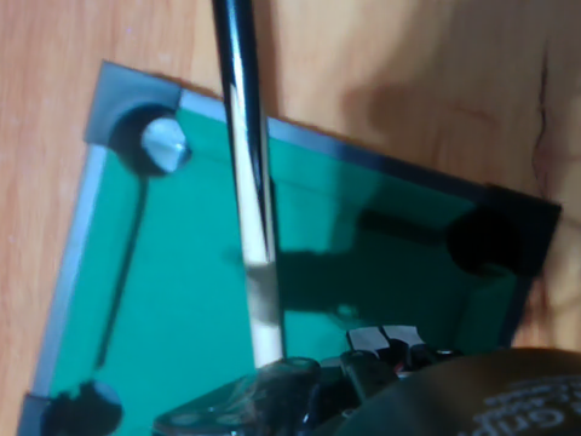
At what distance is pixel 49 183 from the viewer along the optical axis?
33.2cm

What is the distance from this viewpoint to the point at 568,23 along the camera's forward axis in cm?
34.0

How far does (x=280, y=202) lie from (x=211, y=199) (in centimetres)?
3.6

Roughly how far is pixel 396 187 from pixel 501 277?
2.88 inches

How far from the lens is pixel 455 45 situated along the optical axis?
1.107ft

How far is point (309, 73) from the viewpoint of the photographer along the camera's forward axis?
0.334 metres

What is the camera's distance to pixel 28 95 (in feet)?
1.069

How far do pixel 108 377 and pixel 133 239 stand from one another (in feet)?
0.250

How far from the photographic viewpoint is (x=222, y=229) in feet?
0.938

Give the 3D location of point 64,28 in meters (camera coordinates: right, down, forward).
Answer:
(-0.133, -0.111, 0.323)

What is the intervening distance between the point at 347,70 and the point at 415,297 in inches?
5.58

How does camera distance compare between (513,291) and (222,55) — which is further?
(513,291)

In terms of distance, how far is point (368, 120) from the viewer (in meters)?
0.339

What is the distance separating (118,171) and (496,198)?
7.34 inches

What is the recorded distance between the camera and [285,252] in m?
0.289

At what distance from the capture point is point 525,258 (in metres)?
0.277

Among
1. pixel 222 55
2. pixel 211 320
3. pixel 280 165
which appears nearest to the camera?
pixel 222 55

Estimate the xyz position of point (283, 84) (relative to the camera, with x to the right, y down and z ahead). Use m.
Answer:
(-0.004, -0.081, 0.334)

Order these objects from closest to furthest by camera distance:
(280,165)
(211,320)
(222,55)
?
(222,55), (280,165), (211,320)

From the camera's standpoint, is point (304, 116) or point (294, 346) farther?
point (304, 116)

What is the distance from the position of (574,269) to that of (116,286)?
282 mm

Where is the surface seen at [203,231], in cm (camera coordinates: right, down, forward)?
(-4.5, 0.7, 28.5)
